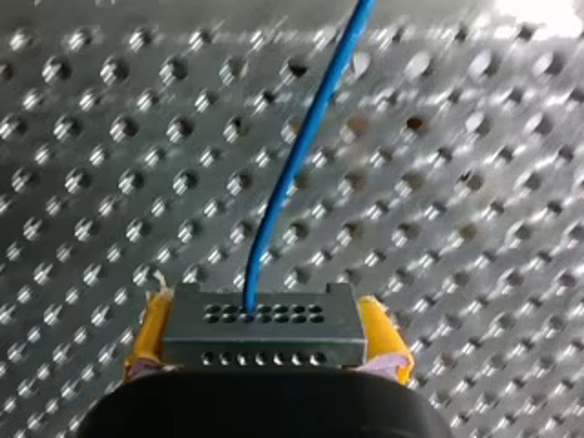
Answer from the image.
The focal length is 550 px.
<question>Find the distance between the spot at (75, 31) and the camera. Measure in cm. Tell me briefly.</question>
<answer>Maybe 17.8 centimetres.</answer>
<question>How far does the spot at (10, 281) sit from the spot at (250, 110) in cm? Tell me briefly.</question>
<answer>approx 12.2 centimetres</answer>
<question>Depth check: which is nearer the camera, the spot at (250, 110) or the spot at (10, 281)? Tell me briefly.</question>
<answer>The nearer one is the spot at (250, 110).</answer>
<question>What's the distance to the spot at (181, 232) from the camera position in cm? Tell me briefly.</question>
<answer>I'd say 20.7 centimetres.</answer>
<question>Where along the depth axis is the spot at (86, 312), counting from the camera in cm? Tell me briefly.</question>
<answer>Approximately 22.2 centimetres.</answer>
<question>From where this photo was taken, how far away is the spot at (148, 283) in cm? Tell me briefly.</question>
<answer>21.6 centimetres or so.</answer>
